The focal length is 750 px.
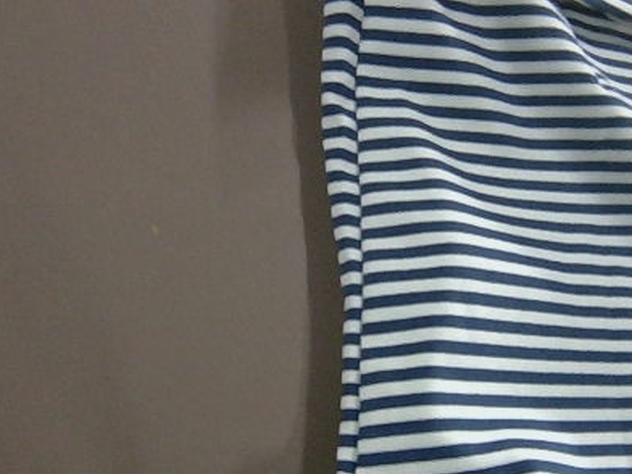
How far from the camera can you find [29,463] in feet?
0.55

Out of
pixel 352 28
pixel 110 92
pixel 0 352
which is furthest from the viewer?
pixel 352 28

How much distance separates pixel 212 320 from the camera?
0.625ft

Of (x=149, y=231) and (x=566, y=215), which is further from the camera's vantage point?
(x=566, y=215)

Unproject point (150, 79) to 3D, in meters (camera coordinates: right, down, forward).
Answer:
(-0.045, -0.043, 0.207)

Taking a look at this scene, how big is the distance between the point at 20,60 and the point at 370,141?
0.10 meters

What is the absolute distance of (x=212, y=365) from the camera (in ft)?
0.61

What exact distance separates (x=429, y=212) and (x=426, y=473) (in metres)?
0.07

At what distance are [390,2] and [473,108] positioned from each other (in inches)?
1.57

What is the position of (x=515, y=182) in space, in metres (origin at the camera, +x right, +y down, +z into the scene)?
(0.059, -0.016, 0.226)

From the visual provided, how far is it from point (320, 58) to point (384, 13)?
25 millimetres

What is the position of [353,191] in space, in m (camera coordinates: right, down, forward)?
(0.010, -0.013, 0.209)

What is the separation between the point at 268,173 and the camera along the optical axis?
8.15 inches

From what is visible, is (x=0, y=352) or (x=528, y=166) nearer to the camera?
(x=0, y=352)

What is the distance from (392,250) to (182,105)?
7.0 cm

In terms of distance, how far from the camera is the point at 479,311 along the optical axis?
20.6 centimetres

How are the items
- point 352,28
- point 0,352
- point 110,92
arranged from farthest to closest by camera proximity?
point 352,28 → point 110,92 → point 0,352

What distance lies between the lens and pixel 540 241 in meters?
0.22

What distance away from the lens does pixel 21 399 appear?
17.3 cm

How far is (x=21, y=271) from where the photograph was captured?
0.598ft

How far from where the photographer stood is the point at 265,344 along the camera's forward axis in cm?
19.2

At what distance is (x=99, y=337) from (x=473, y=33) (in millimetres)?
142
